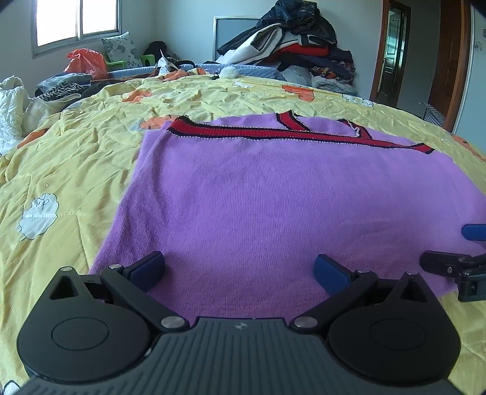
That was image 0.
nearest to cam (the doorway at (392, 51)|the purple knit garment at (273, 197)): purple knit garment
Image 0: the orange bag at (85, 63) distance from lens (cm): 93.4
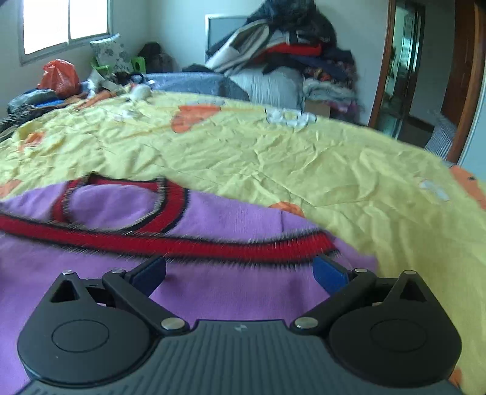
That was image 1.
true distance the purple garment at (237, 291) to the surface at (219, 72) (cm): 187.4
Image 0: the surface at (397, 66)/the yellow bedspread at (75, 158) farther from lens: surface at (397, 66)
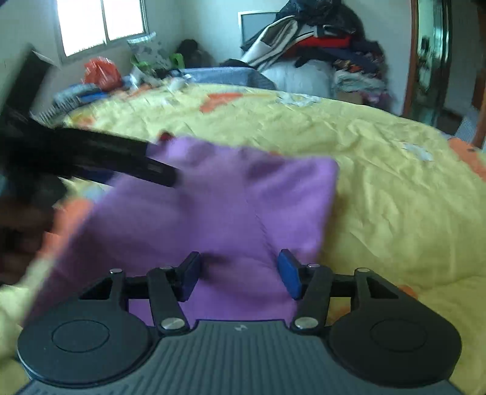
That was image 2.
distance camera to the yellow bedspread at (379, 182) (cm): 23.2
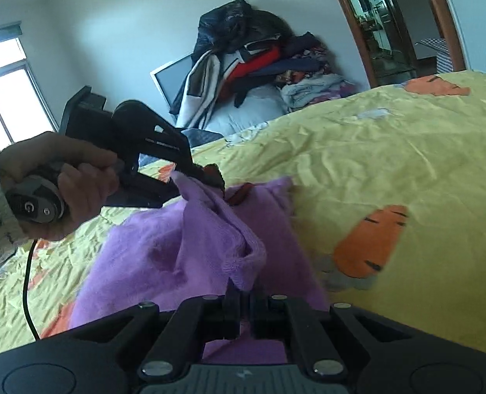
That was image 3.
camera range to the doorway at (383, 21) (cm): 320.1
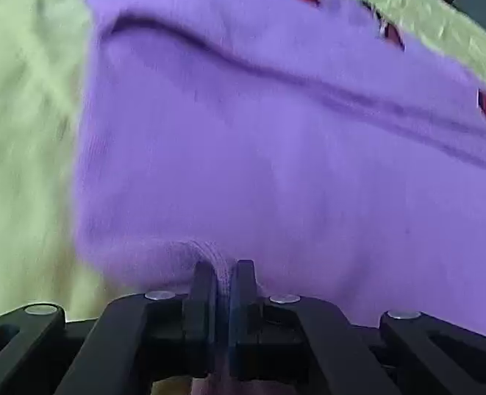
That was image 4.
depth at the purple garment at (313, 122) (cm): 32.0
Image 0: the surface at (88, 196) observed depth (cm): 19.0
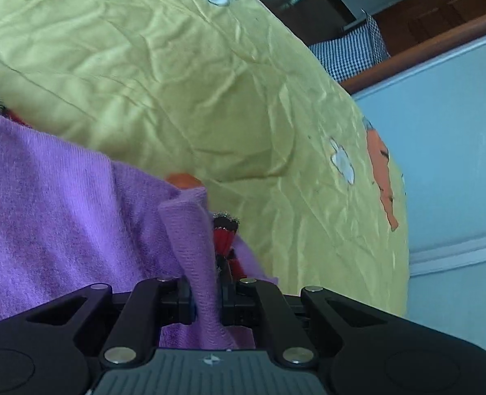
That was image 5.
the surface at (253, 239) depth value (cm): 23.8
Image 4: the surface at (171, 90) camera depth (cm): 27.2
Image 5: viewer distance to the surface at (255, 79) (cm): 29.0
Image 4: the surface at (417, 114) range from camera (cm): 40.1
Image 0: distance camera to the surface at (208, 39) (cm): 208.6
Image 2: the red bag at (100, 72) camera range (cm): 116.0
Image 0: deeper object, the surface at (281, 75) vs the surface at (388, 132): surface at (281, 75)
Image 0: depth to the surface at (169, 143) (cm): 24.0
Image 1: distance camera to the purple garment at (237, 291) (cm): 13.7
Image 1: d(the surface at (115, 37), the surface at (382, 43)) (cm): 259.0
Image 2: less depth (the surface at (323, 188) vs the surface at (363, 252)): surface at (363, 252)
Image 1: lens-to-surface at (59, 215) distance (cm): 18.2
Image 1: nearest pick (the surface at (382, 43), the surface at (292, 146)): surface at (292, 146)
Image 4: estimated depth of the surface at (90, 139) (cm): 21.7
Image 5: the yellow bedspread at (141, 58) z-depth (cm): 20.3
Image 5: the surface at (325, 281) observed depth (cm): 29.4
